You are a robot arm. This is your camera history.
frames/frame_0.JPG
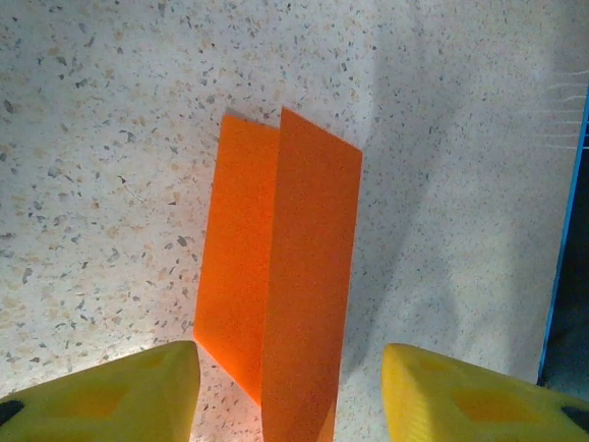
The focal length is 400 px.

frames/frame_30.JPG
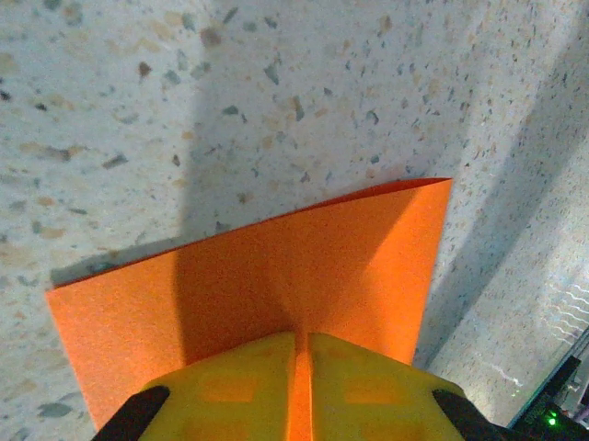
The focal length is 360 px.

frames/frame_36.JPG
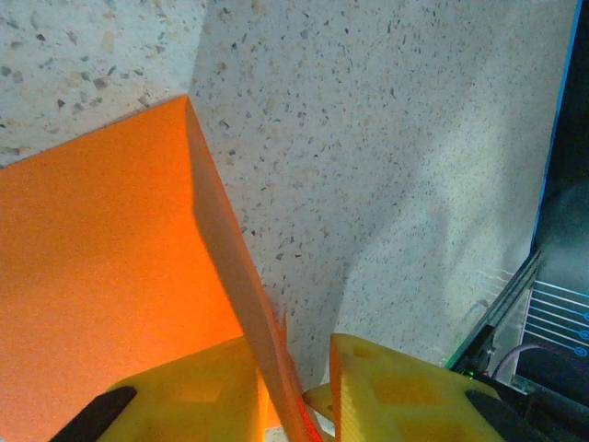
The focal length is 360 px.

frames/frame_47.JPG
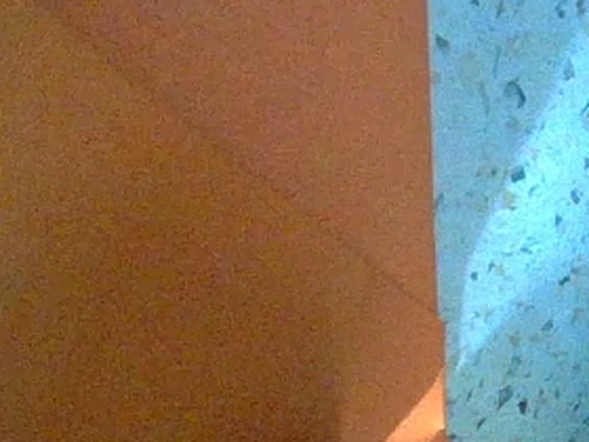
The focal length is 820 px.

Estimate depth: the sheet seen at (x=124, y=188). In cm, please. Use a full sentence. The distance between the lens and the sheet seen at (x=124, y=188) is 6.8 cm.
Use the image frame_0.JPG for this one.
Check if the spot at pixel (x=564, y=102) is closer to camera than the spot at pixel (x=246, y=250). No.
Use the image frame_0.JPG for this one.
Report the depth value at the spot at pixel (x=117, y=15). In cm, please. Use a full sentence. The spot at pixel (x=117, y=15) has a depth from the camera of 12.9 cm.
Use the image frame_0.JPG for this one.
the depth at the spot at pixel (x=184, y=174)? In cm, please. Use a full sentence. The spot at pixel (x=184, y=174) is at a depth of 15.5 cm.
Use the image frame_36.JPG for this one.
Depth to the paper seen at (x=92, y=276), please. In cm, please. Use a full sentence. The distance between the camera and the paper seen at (x=92, y=276) comes out to 10.9 cm.
